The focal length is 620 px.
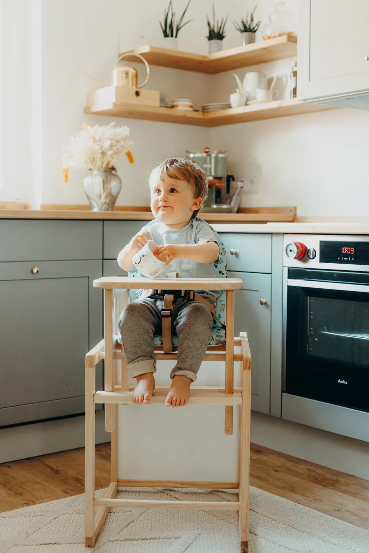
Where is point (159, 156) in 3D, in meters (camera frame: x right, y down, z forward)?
(-0.14, -0.64, 3.31)

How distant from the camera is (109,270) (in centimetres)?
255

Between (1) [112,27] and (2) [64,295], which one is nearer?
(2) [64,295]

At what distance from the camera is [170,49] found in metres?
3.15

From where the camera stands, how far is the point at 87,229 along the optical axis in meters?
2.47

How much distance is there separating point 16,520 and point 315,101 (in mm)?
1909

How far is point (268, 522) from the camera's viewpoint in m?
1.86

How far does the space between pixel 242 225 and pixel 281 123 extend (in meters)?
0.88

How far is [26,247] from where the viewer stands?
2.33m

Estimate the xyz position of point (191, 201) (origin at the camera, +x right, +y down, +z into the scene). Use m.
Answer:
(0.02, -0.22, 1.81)

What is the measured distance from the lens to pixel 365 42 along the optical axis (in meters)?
2.27

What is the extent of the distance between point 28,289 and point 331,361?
1160 mm

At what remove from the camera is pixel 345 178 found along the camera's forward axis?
9.32 feet

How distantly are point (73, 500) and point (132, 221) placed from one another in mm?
1142

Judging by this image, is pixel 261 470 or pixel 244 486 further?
pixel 261 470

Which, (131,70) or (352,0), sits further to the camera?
(131,70)

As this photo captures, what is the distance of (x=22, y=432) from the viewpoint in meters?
2.42

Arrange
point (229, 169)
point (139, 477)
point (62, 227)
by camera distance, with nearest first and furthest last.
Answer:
point (139, 477), point (62, 227), point (229, 169)

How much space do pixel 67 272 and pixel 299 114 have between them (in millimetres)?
1417

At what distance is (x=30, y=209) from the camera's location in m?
2.95

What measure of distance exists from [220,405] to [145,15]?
227 centimetres

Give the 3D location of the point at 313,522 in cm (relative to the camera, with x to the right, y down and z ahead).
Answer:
(39, 75, 187)

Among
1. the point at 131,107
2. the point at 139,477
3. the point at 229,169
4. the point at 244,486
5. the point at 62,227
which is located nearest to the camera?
the point at 244,486
